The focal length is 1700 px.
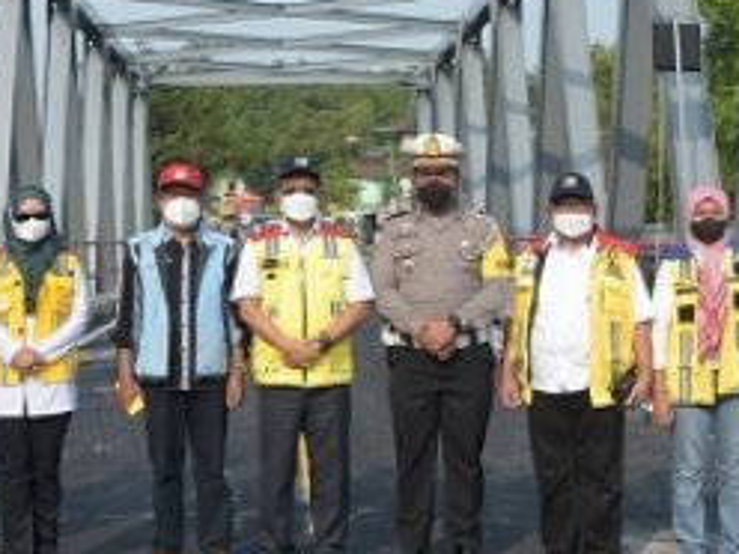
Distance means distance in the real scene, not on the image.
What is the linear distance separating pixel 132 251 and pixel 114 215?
85.8 ft

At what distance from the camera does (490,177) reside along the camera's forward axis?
27.4 m

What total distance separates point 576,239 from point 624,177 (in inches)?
385

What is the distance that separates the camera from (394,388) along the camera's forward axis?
7084mm

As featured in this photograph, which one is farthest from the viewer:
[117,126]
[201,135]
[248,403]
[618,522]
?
[201,135]

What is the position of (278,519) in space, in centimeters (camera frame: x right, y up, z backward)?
(-37, -97, -687)

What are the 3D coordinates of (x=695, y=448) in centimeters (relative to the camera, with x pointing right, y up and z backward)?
(132, -69, -696)

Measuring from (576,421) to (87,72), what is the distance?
24.5 meters

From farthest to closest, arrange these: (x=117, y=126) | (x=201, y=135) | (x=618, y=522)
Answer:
(x=201, y=135)
(x=117, y=126)
(x=618, y=522)

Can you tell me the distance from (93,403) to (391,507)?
17.6 ft

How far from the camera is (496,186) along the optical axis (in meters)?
27.1

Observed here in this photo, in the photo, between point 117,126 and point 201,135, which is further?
point 201,135

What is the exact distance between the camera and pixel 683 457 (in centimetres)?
697

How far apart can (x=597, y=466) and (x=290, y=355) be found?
4.32 feet

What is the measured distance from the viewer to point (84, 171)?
30434mm

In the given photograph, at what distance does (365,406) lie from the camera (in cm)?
1362

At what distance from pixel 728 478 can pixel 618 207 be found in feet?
33.1

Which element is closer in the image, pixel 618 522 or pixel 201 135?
pixel 618 522

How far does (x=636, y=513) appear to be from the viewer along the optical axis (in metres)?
8.48

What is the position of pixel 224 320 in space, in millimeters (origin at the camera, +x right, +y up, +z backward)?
(-599, -178, -7027)

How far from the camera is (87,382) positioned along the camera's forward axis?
14998mm

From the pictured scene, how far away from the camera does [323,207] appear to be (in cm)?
728

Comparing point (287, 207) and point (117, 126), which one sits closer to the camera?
point (287, 207)
